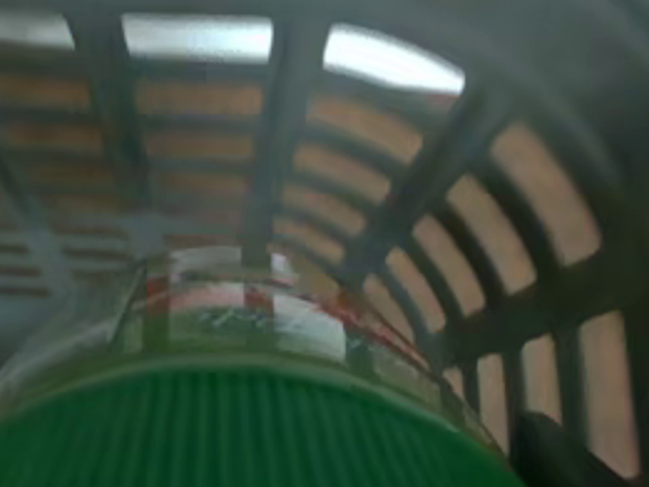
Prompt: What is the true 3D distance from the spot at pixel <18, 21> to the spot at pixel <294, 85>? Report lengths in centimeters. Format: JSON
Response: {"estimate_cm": 5.3}

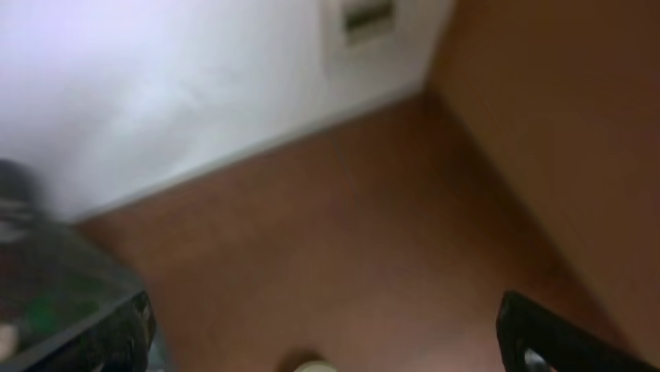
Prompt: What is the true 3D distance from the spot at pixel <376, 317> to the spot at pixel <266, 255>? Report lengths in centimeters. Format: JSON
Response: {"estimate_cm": 19.9}

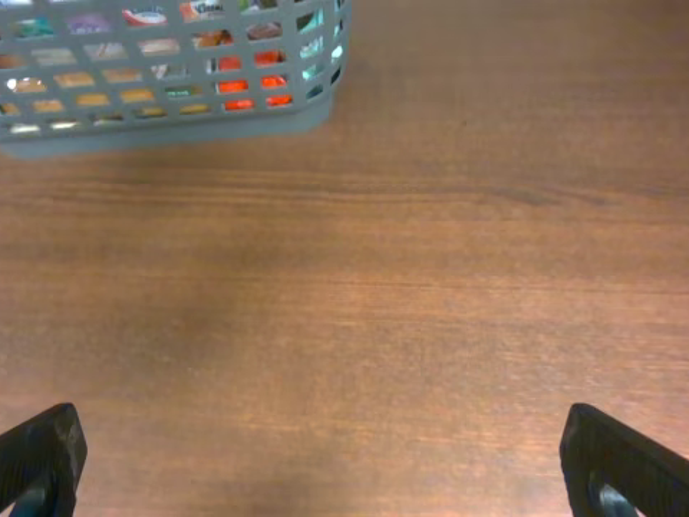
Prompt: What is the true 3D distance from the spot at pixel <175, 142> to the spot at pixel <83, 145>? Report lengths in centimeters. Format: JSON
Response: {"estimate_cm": 8.3}

